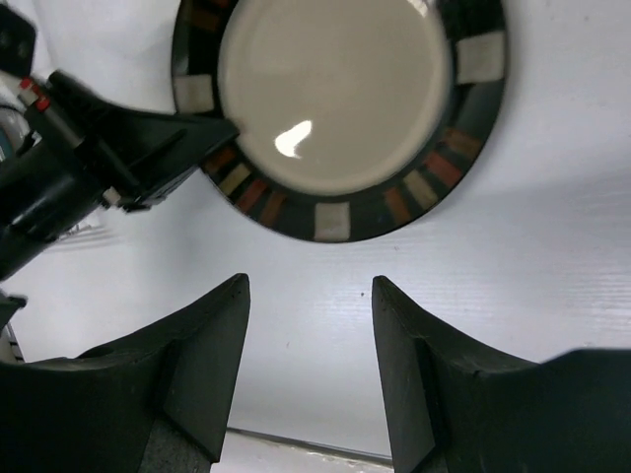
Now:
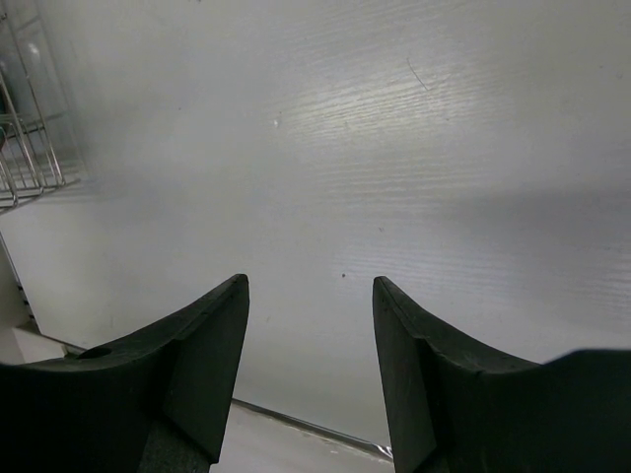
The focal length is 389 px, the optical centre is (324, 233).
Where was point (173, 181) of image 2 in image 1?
[191, 219]
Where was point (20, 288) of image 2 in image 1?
[13, 343]
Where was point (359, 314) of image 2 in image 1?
hidden
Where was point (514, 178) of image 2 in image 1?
[511, 194]
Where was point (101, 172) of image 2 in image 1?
[115, 216]
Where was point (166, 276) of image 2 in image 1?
hidden
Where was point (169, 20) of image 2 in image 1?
hidden
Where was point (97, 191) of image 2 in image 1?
[109, 235]
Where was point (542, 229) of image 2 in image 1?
[539, 235]
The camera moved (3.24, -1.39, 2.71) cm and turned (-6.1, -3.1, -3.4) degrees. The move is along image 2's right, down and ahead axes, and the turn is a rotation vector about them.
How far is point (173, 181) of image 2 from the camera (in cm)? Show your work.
Same point in image 1: (191, 219)
Lens distortion: small
Corrected for the turn = (191, 219) rotated by (6.1, 3.1, 3.4) degrees = (215, 171)
Disparity in x = 215 - 173 = 42 px
Pixels from centre = 215 - 324 = -109 px
Depth = (focal length * move right - pixels from centre * move ahead) / disparity = (389 * 3.24 - (-109) * 2.71) / 42 = (1260.36 - (-295.39)) / 42 = 1555.75 / 42 = 37.0 cm
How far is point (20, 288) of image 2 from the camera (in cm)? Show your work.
Same point in image 1: (13, 343)
Lens distortion: small
Corrected for the turn = (13, 343) rotated by (6.1, 3.1, 3.4) degrees = (48, 279)
Disparity in x = 48 - 20 = 28 px
Pixels from centre = 48 - 324 = -276 px
Depth = (focal length * move right - pixels from centre * move ahead) / disparity = (389 * 3.24 - (-276) * 2.71) / 28 = (1260.36 - (-747.96)) / 28 = 2008.32 / 28 = 71.7 cm
